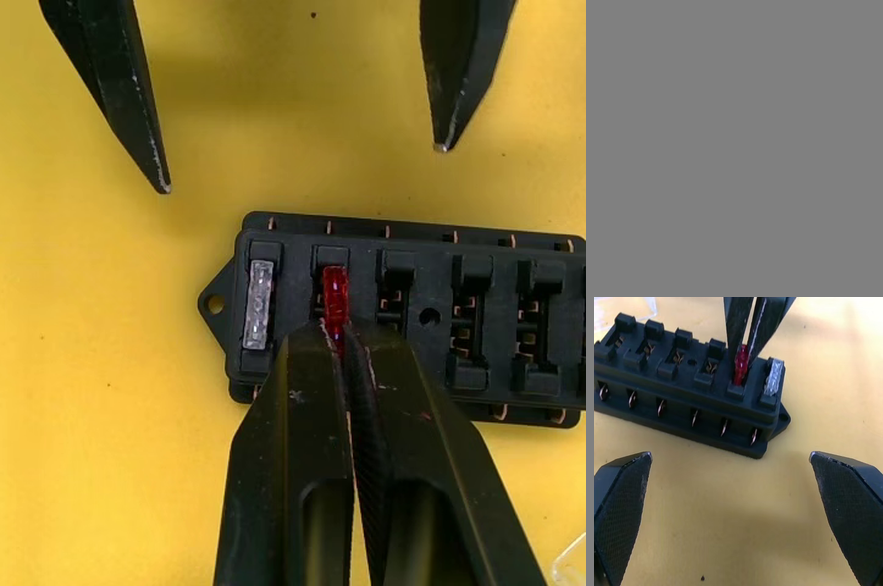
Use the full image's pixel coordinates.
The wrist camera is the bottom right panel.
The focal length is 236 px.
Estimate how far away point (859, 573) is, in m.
0.070
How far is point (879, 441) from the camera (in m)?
0.127
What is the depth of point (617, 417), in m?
0.118
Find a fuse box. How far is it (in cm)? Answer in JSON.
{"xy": [685, 396], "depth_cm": 10.2}
